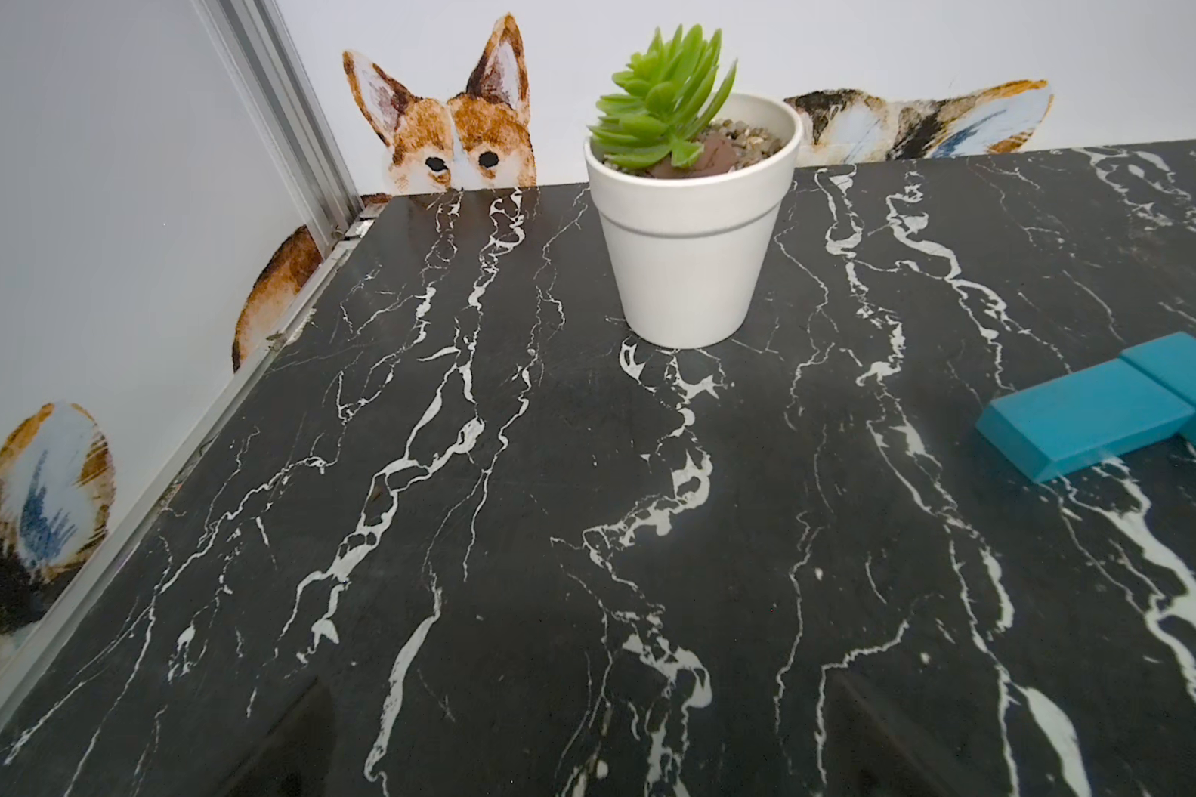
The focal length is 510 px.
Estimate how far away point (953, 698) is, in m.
0.151
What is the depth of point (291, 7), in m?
0.383
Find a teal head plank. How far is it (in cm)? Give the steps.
Position in the image: (1073, 421)
Edge pixels: (1070, 374), (1100, 461)
Span in the image = sqrt((1100 - 1070)**2 + (461 - 374)**2) = 92 px
Actual span ~ 3.4 cm
Depth = focal length * actual span / span in the image = 510 * 3.4 / 92 = 18.8 cm
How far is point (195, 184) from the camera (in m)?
0.350
